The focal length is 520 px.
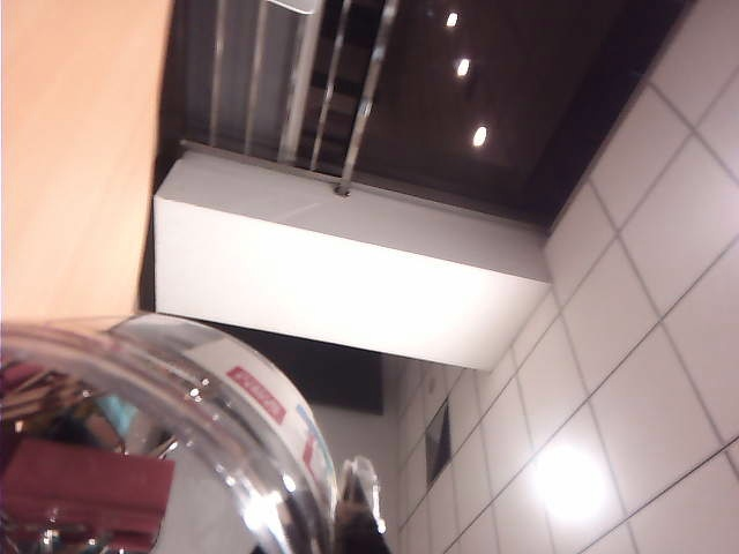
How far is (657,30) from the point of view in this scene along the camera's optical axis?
267.9cm

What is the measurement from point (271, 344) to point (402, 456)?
1819 millimetres

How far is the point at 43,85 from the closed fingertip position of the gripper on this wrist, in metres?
0.32

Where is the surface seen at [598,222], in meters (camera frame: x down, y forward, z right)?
(-0.285, 2.817, 1.188)

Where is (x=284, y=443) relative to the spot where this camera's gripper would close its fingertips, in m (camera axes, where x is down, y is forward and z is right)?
(-0.006, 0.001, -0.008)

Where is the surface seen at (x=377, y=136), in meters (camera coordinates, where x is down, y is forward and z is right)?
(-0.858, 3.248, 0.005)

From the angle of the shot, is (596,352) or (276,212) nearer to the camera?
(596,352)

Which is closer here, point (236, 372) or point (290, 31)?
point (236, 372)

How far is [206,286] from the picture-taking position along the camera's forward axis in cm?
325.8

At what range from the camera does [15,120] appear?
0.29m

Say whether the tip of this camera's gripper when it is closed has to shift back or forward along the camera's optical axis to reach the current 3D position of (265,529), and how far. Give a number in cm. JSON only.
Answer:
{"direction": "back", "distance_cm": 1.8}

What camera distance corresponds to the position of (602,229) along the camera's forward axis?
2770 millimetres

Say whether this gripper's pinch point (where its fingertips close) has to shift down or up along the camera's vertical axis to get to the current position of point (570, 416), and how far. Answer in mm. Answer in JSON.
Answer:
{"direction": "down", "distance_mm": 686}

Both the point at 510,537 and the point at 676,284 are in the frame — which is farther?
the point at 510,537

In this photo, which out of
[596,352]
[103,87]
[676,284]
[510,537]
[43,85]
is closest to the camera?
[43,85]

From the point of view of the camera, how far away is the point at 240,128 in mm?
3173

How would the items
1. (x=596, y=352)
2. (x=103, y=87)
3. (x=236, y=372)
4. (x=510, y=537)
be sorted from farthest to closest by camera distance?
(x=510, y=537), (x=596, y=352), (x=103, y=87), (x=236, y=372)

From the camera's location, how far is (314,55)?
9.549 ft

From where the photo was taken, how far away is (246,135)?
319.5 cm

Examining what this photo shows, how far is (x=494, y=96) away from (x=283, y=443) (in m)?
3.24

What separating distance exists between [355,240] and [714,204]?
1734 millimetres

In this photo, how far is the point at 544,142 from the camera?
3.24 metres

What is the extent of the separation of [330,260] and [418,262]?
518mm

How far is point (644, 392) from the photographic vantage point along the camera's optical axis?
7.353ft

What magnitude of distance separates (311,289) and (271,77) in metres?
1.25

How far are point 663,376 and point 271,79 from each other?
2473mm

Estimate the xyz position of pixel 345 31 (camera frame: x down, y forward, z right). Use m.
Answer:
(-1.310, 2.833, -0.163)
